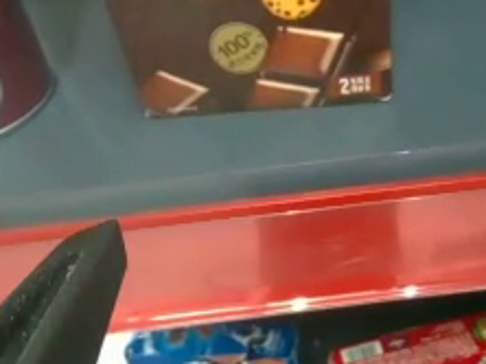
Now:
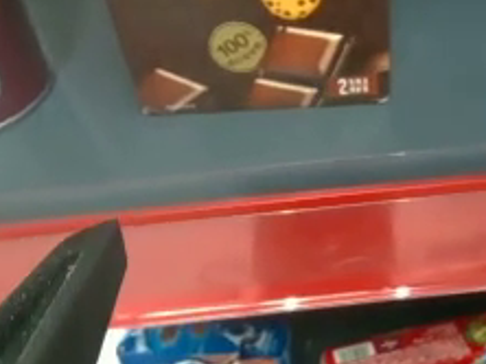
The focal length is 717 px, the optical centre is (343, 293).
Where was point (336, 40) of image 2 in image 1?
[337, 39]
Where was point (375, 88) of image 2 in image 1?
[377, 87]
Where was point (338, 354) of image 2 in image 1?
[345, 353]
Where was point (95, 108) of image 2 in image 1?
[97, 111]
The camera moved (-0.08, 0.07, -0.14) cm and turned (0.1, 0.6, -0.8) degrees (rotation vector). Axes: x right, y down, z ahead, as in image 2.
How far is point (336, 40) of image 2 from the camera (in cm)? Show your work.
Same point in image 1: (337, 39)
Lens distortion: small
Without the rotation = (337, 39) rotated by (-0.1, -0.6, 0.8) degrees = (333, 40)
Parallax in x = 333 - 336 = -3 px, too small to triangulate
Depth by eye ≈ 23.3 cm
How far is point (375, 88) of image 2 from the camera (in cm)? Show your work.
Same point in image 1: (377, 87)
Lens distortion: small
Without the rotation = (377, 87) rotated by (-0.1, -0.6, 0.8) degrees = (372, 89)
Parallax in x = 372 - 375 = -3 px, too small to triangulate
Depth by eye ≈ 24.9 cm
